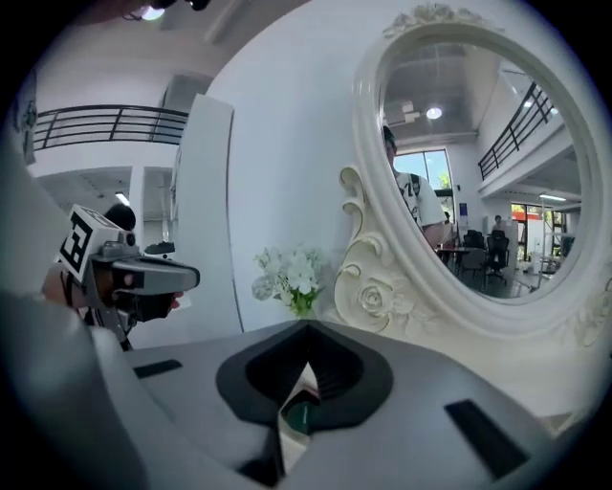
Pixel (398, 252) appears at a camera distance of 198 millimetres.
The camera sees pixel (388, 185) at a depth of 192 millimetres.
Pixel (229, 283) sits 712 millimetres from the camera.
